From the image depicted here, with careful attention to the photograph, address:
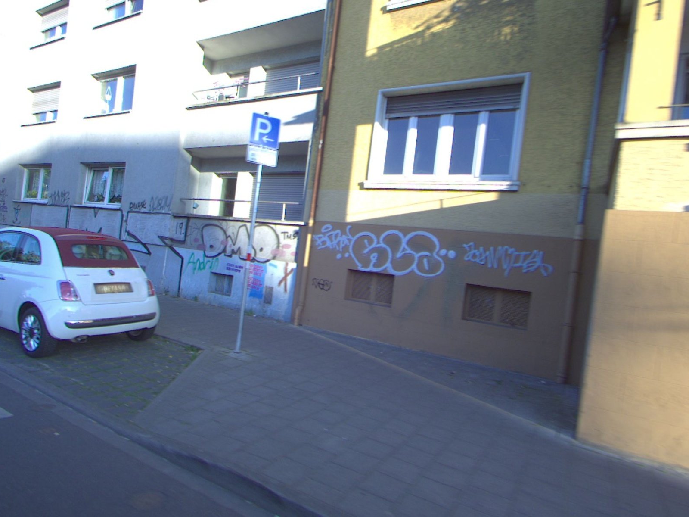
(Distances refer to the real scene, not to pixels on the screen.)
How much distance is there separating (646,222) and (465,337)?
3598 mm

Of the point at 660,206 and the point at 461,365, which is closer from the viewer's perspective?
the point at 660,206

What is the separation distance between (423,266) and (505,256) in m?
1.37

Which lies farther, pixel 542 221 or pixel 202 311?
pixel 202 311

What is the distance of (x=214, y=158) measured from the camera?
1179 centimetres

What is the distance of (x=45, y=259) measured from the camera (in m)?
4.98

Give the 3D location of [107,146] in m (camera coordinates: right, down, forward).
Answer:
(-7.16, -3.26, 12.54)

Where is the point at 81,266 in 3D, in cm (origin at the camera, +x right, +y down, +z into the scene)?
(-327, 9, 511)

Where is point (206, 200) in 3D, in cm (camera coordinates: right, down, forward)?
(-398, -160, 1200)

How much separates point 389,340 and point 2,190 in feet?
54.3

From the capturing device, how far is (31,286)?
488cm

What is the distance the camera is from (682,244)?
394cm

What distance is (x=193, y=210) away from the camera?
10.8 m

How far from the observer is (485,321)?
23.9 feet

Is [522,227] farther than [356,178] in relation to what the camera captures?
No

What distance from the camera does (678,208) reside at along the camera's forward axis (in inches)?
160

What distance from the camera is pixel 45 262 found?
495 centimetres

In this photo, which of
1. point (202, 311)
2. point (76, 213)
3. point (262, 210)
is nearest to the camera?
point (202, 311)

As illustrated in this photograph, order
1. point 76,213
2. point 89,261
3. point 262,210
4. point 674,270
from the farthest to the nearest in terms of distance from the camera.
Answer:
point 76,213, point 262,210, point 89,261, point 674,270

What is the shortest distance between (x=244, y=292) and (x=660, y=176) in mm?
7771

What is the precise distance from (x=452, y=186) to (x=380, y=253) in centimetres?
173

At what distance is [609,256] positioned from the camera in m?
4.20

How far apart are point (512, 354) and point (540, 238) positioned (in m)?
1.81
